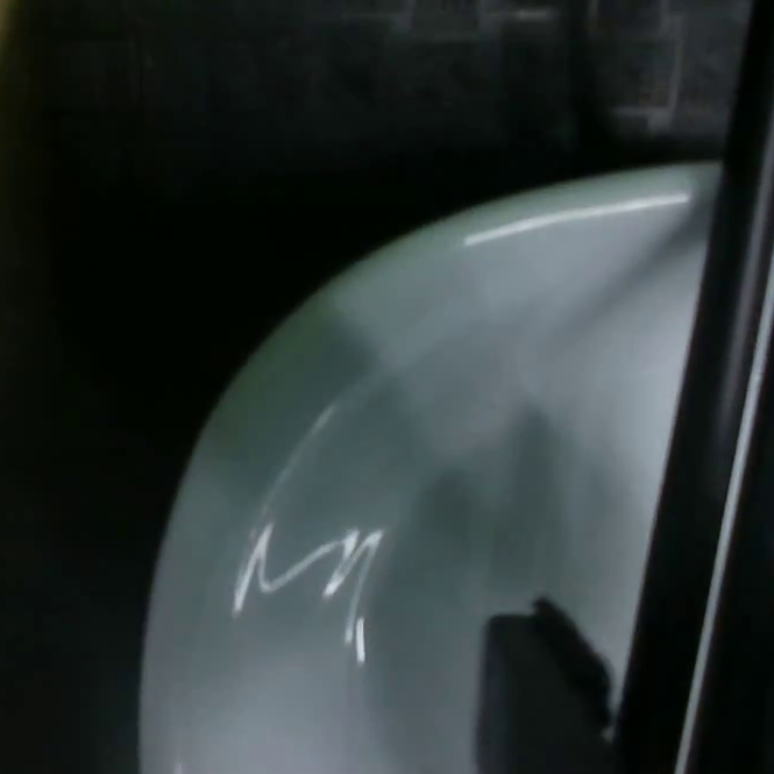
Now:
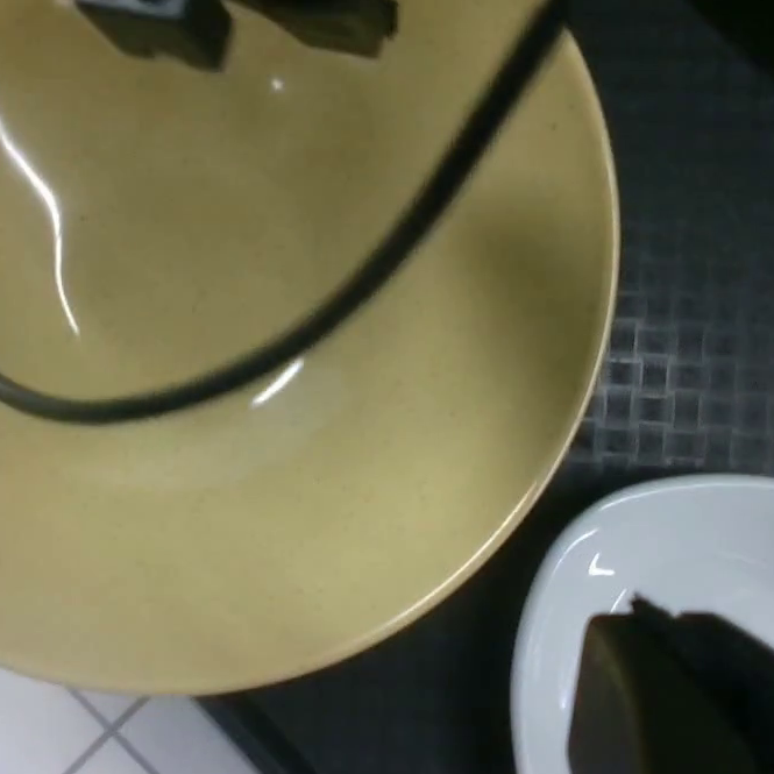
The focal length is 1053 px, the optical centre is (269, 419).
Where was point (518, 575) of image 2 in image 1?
[201, 406]
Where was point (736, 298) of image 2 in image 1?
out of view
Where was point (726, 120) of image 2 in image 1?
out of view
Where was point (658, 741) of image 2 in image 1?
on the gripper
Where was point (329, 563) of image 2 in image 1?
out of view
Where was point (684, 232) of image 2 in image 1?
out of view
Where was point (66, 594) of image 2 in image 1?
out of view
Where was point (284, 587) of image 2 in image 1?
out of view
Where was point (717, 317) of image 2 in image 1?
out of view
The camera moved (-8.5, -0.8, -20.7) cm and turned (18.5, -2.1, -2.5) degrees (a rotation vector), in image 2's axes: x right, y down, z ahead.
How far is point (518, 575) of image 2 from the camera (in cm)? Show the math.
Same point in image 1: (201, 406)
Lens distortion: small
Without the rotation = (201, 406) rotated by (-18.5, 2.1, 2.5) degrees = (231, 754)
Disparity in x = 231 - 518 = -287 px
Pixels from centre = 231 - 269 = -38 px
Depth = (focal length * move right - pixels from centre * move ahead) / disparity = (1053 * (-8.5) - (-38) * (-20.7)) / (-287) = (-8950.5 - 786.6) / (-287) = -9737.1 / (-287) = 33.9 cm
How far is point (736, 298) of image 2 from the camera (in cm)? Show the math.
Same point in image 1: out of view, so can't triangulate
Estimated depth ≈ 34.1 cm
